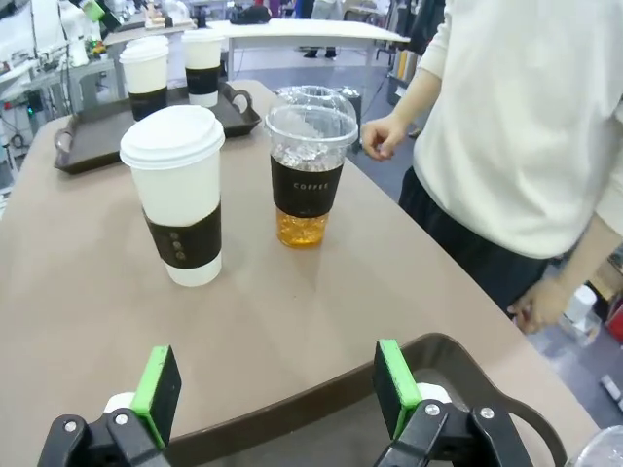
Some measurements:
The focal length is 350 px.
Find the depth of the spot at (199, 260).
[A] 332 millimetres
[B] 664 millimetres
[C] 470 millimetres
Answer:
[A] 332 millimetres
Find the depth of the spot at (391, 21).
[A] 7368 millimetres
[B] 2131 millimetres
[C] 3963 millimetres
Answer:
[C] 3963 millimetres
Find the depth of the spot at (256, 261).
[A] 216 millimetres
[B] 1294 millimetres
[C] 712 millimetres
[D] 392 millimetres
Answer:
[D] 392 millimetres
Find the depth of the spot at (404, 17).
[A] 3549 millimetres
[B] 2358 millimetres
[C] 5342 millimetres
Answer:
[A] 3549 millimetres
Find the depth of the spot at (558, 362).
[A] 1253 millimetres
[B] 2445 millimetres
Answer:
[A] 1253 millimetres
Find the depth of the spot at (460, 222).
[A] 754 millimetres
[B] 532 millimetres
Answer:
[B] 532 millimetres
